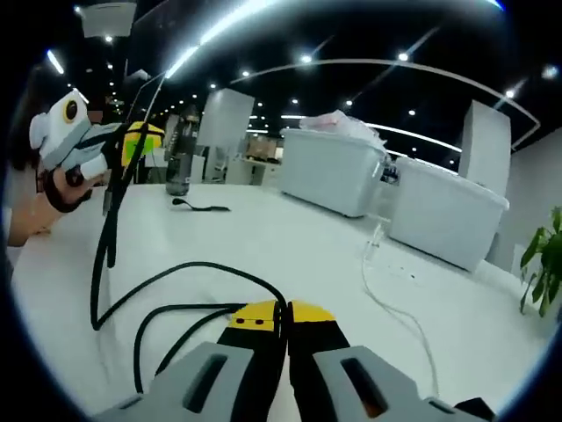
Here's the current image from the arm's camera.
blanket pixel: Can't see any blanket
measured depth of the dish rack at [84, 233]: Not visible
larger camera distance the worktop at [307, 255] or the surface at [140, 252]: The worktop at [307, 255]
